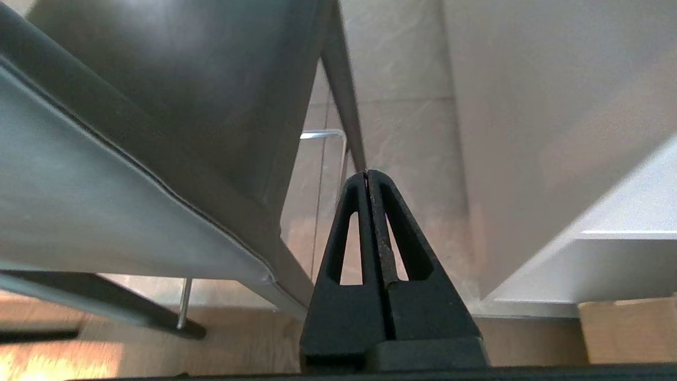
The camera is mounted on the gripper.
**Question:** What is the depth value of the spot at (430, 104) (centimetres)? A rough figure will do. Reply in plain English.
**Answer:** It's 104 cm away.

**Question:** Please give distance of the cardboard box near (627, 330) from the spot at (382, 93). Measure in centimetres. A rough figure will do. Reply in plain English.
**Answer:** That's roughly 84 cm.

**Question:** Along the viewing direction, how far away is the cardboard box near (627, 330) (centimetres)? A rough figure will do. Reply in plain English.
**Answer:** Close to 52 cm.

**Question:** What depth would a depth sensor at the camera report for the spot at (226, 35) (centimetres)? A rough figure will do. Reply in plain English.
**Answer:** It's 36 cm away.

